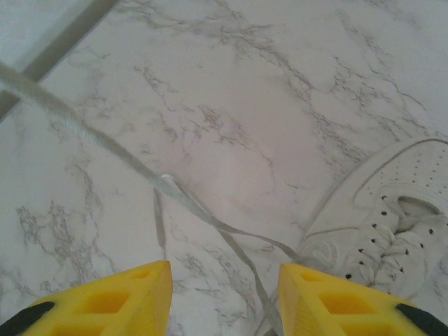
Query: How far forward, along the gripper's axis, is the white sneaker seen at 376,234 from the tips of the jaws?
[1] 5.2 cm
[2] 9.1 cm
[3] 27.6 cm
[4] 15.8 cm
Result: [2]
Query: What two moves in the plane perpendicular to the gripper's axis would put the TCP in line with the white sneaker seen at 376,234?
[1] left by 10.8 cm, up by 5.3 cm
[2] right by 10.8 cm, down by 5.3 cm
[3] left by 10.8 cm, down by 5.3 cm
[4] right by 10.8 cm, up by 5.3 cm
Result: [2]
